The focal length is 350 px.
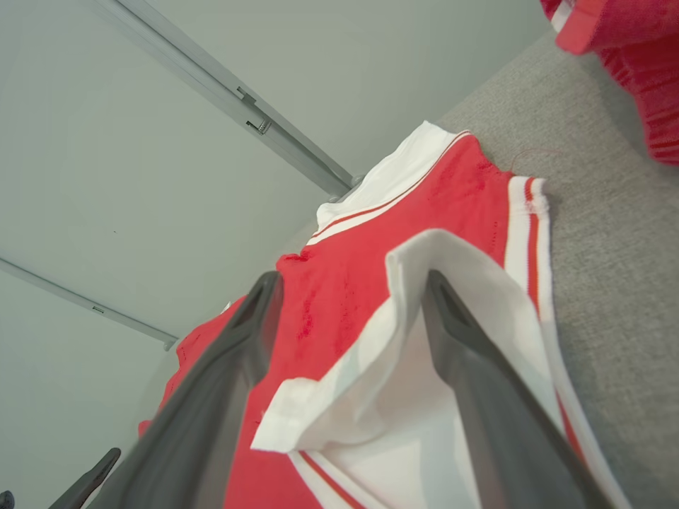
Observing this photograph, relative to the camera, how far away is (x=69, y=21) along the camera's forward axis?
1.622 feet

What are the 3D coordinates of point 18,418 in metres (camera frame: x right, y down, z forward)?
(-0.910, 0.467, 0.949)

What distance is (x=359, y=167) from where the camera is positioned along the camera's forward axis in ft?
2.098

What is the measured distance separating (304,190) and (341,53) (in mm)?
262

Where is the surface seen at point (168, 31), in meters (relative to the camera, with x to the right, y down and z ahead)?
(-0.250, -0.327, 0.500)

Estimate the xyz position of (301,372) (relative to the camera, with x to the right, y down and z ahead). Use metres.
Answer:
(-0.023, 0.071, 0.209)

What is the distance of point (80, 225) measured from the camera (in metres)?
0.825

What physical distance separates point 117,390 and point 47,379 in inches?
7.79

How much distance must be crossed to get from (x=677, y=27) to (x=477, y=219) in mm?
99

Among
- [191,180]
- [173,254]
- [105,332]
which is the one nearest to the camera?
[191,180]

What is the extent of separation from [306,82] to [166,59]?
8.59 inches

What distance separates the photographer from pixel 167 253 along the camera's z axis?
874 millimetres

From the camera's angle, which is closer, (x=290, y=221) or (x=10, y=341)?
(x=290, y=221)

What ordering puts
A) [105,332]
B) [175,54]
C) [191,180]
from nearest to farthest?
[175,54]
[191,180]
[105,332]

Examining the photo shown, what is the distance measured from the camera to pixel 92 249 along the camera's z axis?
891mm

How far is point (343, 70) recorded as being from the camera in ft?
1.691

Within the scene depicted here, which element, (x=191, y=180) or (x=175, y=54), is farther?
(x=191, y=180)

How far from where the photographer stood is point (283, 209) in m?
0.730

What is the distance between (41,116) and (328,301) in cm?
72.5

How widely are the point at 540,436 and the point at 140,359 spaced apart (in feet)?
4.446

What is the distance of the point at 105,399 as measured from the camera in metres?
1.100

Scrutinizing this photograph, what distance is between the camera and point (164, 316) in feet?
3.639

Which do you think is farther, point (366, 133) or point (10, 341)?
point (10, 341)
